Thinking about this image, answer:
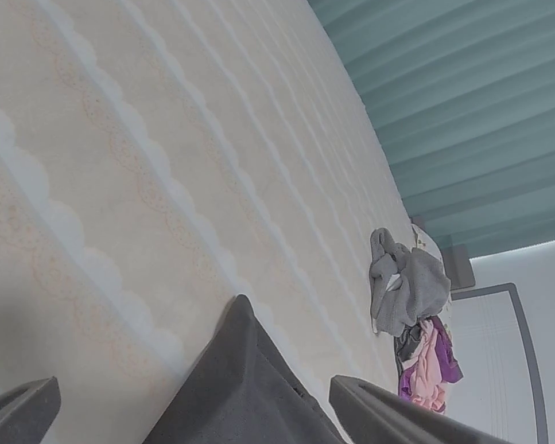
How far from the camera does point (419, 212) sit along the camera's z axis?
5.681ft

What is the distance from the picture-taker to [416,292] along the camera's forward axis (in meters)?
0.495

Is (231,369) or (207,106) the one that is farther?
(207,106)

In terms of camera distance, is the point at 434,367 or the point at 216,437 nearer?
the point at 216,437

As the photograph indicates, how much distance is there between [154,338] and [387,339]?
1.763 ft

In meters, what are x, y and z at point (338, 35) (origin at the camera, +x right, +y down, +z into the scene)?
(0.337, -0.905, 1.373)

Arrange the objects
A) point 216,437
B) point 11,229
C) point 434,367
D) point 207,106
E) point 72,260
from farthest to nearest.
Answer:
point 434,367
point 207,106
point 216,437
point 72,260
point 11,229

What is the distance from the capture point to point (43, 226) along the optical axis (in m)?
0.103

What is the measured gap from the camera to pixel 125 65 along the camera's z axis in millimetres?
169

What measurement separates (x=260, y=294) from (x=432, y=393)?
609 millimetres

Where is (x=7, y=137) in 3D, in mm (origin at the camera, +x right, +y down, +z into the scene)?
(-117, -41, 95)

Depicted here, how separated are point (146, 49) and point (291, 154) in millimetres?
205

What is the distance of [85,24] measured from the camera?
146 mm

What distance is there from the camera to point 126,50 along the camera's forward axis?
173 mm

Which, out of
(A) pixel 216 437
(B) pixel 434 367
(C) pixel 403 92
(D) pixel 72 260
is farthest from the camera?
(C) pixel 403 92

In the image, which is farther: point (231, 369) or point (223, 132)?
point (223, 132)

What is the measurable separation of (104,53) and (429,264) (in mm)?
580

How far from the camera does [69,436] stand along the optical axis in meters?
0.086

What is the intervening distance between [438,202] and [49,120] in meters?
1.854

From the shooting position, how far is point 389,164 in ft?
5.385

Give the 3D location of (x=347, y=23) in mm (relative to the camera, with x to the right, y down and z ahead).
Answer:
(382, -950, 1329)

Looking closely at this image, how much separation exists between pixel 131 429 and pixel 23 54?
0.205 m

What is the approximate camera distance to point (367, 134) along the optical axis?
98.3 centimetres
